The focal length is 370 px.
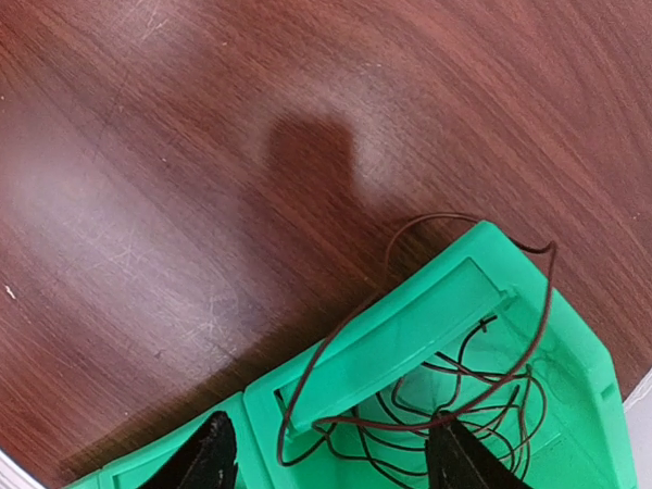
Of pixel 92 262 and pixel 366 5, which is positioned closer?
pixel 366 5

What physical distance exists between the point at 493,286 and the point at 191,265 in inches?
4.92

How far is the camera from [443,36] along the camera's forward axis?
0.444ft

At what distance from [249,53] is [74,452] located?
277mm

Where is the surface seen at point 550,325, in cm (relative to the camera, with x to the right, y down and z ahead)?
(7.1, 2.6, 10.0)

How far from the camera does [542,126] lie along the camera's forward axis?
0.14 metres

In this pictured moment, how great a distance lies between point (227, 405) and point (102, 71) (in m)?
0.16

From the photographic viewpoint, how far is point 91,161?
0.480 feet

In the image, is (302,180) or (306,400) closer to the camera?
(306,400)

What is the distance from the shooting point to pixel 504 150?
0.483 ft

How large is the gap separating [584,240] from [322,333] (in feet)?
0.46

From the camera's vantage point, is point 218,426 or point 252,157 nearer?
point 218,426

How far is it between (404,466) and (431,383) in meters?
0.06

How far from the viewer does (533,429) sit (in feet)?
0.60

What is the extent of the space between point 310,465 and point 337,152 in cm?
12.8

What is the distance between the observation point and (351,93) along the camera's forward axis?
0.14 metres

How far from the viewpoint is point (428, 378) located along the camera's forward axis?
0.17m

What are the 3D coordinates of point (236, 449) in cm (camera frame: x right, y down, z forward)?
(-2.6, 6.0, 9.5)

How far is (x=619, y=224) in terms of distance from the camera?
0.15m

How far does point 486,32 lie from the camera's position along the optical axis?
13.4cm

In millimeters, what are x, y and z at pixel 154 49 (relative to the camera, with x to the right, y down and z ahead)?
(-76, -86, 135)
